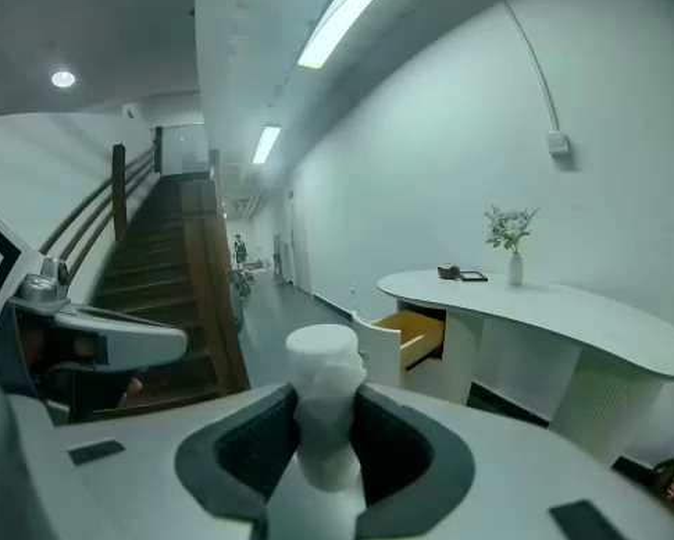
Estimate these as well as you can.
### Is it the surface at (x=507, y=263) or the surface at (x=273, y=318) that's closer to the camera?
surface at (x=507, y=263)

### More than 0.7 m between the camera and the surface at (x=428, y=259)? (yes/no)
Yes.

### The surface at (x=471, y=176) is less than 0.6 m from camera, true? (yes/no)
No.

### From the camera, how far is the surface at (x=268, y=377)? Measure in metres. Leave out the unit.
1.40

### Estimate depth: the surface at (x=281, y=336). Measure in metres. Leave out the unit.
2.09

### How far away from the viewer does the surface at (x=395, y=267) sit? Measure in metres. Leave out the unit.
1.62

